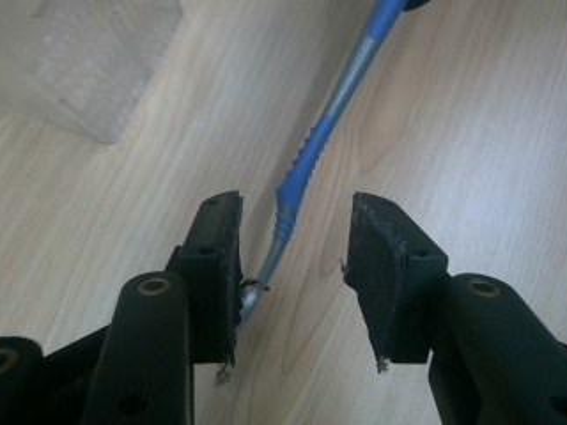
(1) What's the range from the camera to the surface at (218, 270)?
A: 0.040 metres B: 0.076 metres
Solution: B
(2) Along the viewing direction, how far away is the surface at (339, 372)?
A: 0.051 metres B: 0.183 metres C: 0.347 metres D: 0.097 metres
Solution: B
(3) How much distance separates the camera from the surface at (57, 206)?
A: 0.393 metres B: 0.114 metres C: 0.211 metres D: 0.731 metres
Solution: C
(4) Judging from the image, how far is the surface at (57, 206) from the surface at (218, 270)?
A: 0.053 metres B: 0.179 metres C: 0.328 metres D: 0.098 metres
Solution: B
